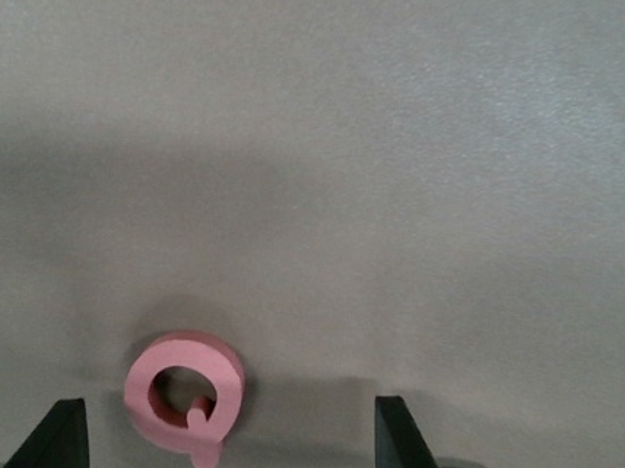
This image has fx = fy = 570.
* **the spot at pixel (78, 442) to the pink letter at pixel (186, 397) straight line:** 3.1 cm
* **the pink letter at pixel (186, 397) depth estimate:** 16.1 cm
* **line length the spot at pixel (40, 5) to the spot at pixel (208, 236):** 7.6 cm
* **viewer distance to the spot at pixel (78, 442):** 14.2 cm
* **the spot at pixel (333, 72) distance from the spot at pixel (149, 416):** 10.5 cm
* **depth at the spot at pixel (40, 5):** 14.1 cm
